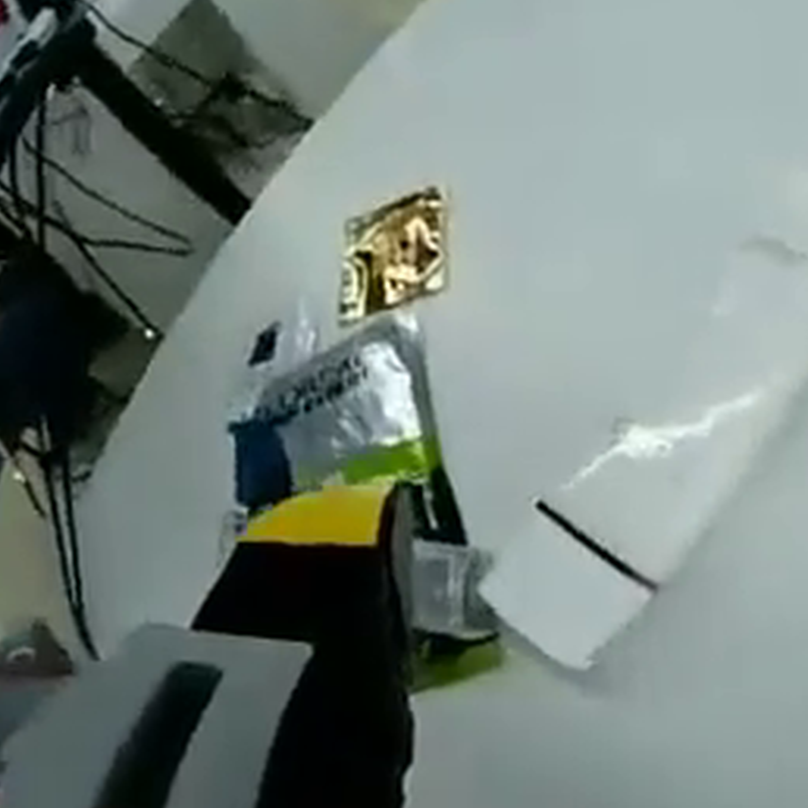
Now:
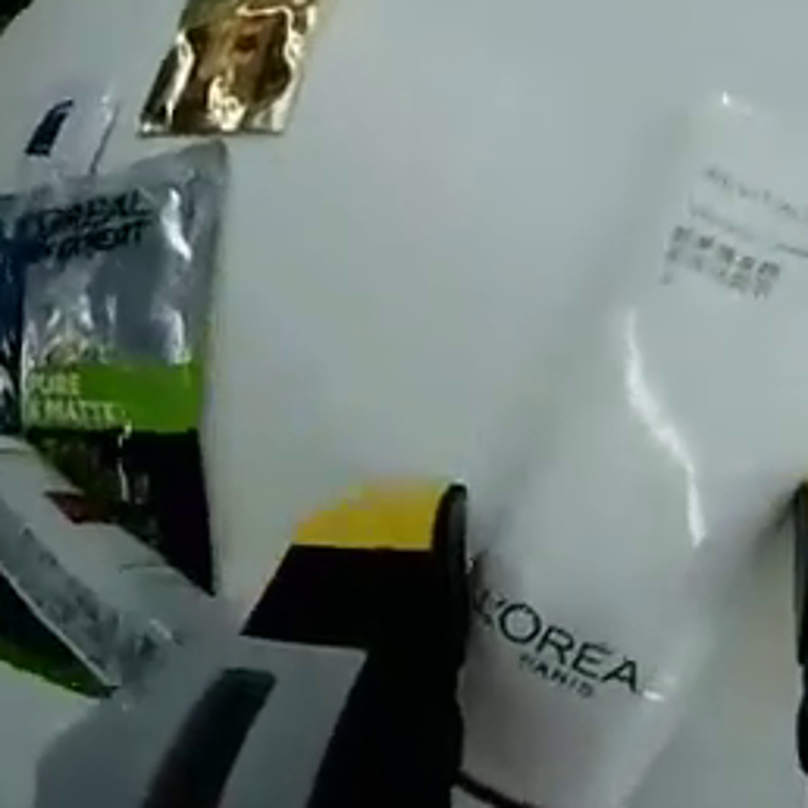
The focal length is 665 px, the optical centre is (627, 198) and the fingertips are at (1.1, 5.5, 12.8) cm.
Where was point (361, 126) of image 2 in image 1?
[506, 283]
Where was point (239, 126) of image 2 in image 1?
[414, 294]
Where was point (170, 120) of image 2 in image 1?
[362, 307]
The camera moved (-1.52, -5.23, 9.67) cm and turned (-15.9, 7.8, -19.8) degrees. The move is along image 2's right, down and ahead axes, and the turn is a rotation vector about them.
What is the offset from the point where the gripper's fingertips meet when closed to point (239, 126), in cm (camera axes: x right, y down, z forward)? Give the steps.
Match in image 1: (414, 294)
Lens distortion: too large to triangulate
Depth by eye ≈ 16.6 cm
Right of the camera ≈ -11.1 cm
Down from the camera ≈ -2.1 cm
From the fingertips = (right, down, depth) − fingertips = (-11.1, -2.1, 16.6) − (1.1, 5.5, 12.8) = (-12.2, -7.6, 3.8) cm
Would the fingertips close on that exact spot? no
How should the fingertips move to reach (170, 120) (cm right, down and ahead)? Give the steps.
Match in image 1: (362, 307)
Lens distortion: too large to triangulate
Depth by eye ≈ 16.9 cm
Right of the camera ≈ -14.1 cm
Down from the camera ≈ -2.4 cm
From the fingertips = (right, down, depth) − fingertips = (-14.1, -2.4, 16.9) − (1.1, 5.5, 12.8) = (-15.2, -7.9, 4.1) cm
Would the fingertips close on that exact spot? no
